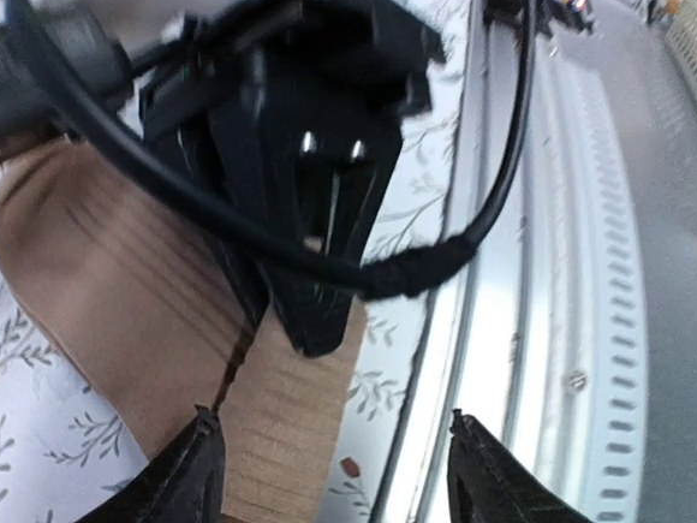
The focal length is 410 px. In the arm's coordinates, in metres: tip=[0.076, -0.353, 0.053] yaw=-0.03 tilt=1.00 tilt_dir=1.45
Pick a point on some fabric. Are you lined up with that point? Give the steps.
Fabric: pixel (119, 281)
Spot straight below the gripper: (325, 439)
Gap right in the image ~ -0.082 m
Gap up in the image ~ 0.056 m
Image right, in the arm's axes = (cos(yaw), sin(yaw)) = (cos(-0.03), sin(-0.03)) = (1.000, -0.030)
Image up, in the arm's axes = (-sin(yaw), cos(yaw)) = (0.030, 1.000)
Move = gap right * image right + gap up * image up = -0.082 * (1.000, -0.030) + 0.056 * (0.030, 1.000) = (-0.080, 0.058) m
Goal = tip + move = (0.076, -0.353) + (-0.080, 0.058) = (-0.004, -0.295) m
Distance to move = sqrt((-0.080)**2 + 0.058**2) = 0.099 m
Lined up (within 0.02 m)? 0.099 >= 0.02, so no
